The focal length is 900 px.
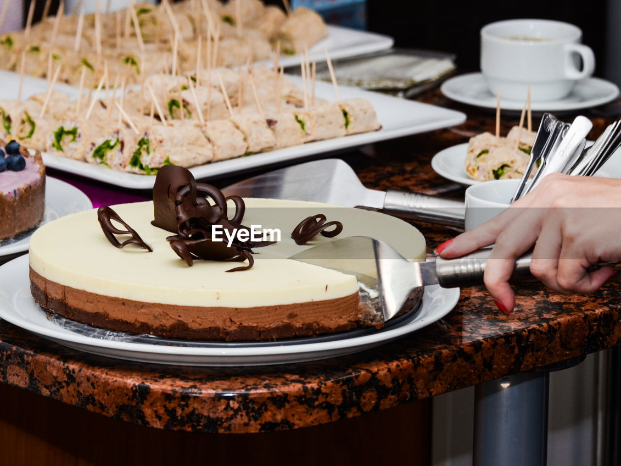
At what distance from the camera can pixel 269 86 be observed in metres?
2.42

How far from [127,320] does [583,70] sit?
1.68 metres

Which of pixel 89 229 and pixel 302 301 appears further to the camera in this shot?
pixel 89 229

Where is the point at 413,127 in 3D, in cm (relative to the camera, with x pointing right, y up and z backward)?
(24, 25, -212)

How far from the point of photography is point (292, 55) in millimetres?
3007

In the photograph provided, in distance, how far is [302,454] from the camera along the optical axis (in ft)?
4.91

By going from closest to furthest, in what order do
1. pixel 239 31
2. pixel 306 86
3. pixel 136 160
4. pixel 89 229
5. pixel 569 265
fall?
pixel 569 265 → pixel 89 229 → pixel 136 160 → pixel 306 86 → pixel 239 31

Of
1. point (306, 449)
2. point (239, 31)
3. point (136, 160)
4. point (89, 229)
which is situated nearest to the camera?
point (89, 229)

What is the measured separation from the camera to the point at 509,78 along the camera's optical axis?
2453mm

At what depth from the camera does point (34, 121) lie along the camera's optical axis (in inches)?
81.3

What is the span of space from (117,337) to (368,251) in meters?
0.33

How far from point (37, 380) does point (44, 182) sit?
1.80 feet

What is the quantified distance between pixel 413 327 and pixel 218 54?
188 cm

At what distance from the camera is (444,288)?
1205 mm

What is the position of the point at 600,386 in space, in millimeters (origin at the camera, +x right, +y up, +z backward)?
(626, -331, -1952)

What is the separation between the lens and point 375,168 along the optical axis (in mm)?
2070

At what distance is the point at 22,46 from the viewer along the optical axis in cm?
285

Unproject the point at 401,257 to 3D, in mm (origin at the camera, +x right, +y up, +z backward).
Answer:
(112, -30, -1115)

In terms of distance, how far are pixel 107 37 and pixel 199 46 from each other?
997 millimetres

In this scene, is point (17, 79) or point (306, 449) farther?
point (17, 79)

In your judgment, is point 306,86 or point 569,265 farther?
point 306,86

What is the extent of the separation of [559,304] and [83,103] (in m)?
1.37

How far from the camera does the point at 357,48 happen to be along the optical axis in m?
3.03
